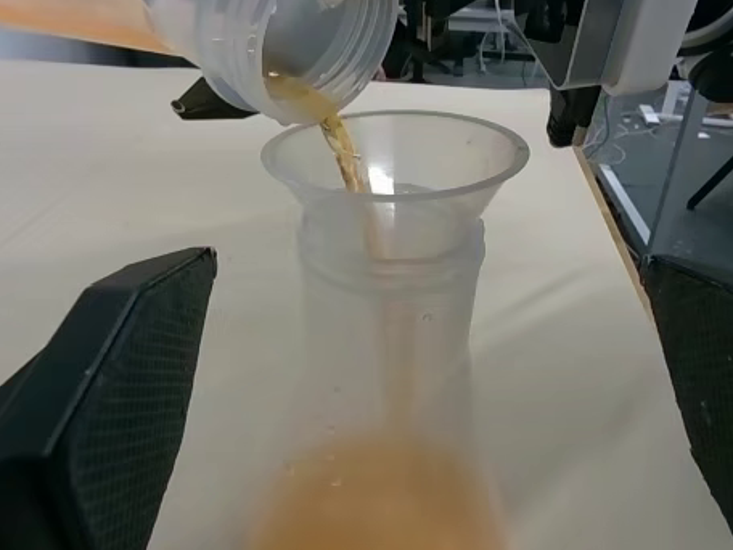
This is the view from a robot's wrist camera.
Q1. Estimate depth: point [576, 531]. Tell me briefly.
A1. From where the picture was taken, point [576, 531] is about 21.3 centimeters away.

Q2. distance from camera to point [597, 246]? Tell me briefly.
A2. The estimated depth of point [597, 246] from the camera is 38.6 centimeters.

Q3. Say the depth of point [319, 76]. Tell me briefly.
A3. The depth of point [319, 76] is 15.9 centimeters.

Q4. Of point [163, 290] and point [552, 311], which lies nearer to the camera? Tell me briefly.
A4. Depth-wise, of point [163, 290] and point [552, 311], the nearer is point [163, 290].

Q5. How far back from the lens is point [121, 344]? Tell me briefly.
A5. Point [121, 344] is at a depth of 6.7 centimeters.

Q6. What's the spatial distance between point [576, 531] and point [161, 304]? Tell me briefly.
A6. The Euclidean distance from point [576, 531] to point [161, 304] measures 18.4 centimeters.

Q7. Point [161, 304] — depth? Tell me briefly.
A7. From where the picture was taken, point [161, 304] is about 7.8 centimeters away.

